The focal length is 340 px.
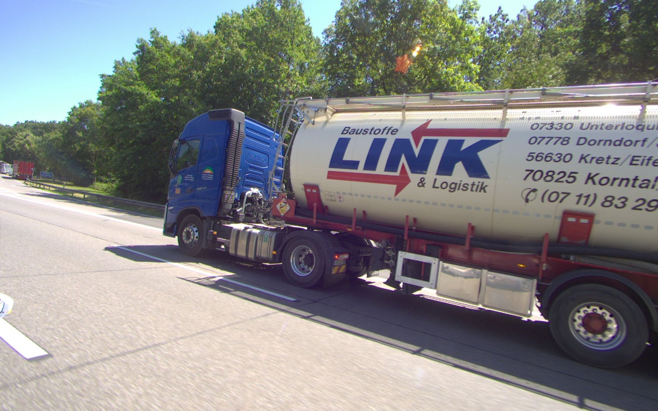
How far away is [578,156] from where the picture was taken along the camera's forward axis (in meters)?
4.65

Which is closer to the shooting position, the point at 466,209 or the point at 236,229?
the point at 466,209

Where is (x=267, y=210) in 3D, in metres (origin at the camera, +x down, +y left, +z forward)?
(-0.10, 1.55, 8.37)

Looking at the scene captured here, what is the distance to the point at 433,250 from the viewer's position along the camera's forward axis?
5.96m

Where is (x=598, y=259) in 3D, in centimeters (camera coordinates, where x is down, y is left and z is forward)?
(58, -359, 453)

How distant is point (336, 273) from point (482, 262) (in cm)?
270

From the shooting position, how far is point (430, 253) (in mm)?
6059

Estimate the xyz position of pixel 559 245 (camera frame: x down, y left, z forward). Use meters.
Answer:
(0.45, -3.49, 5.15)

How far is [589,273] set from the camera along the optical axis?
4.89m

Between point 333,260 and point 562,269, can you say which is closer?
point 562,269

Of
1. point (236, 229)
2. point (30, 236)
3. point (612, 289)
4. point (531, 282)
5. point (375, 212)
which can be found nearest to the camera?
point (612, 289)

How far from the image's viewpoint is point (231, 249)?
784cm

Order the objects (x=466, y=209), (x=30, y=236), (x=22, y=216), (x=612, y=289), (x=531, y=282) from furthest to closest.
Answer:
(x=22, y=216)
(x=30, y=236)
(x=466, y=209)
(x=531, y=282)
(x=612, y=289)

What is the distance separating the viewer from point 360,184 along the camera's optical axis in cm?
639

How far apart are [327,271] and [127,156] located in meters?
29.0

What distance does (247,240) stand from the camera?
775 centimetres

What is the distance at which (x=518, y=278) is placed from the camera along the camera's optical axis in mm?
5267

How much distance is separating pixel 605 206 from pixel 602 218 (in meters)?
0.21

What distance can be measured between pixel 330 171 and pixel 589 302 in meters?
4.60

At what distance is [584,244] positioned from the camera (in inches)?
194

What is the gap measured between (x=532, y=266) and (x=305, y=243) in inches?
158

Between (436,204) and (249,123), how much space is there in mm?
4728

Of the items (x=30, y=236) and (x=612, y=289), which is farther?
(x=30, y=236)
